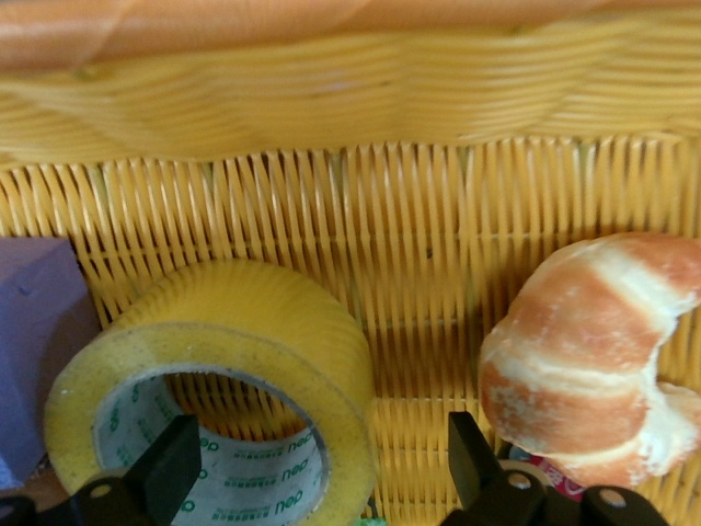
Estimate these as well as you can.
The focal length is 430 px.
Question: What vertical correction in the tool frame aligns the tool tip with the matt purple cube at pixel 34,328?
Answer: Up by 4.0 centimetres.

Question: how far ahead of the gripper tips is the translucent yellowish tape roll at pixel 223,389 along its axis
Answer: 2.8 centimetres.

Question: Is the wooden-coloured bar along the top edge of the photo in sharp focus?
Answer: No, it's blurry.

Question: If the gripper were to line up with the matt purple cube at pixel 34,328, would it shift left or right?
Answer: Left.

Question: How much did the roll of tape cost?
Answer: Can't tell from the photo.

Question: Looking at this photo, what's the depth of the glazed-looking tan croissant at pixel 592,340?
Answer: 12.8 centimetres.

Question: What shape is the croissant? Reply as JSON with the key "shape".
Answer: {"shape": "crescent"}

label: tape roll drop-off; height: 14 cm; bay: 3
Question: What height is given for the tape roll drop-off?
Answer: 14 cm

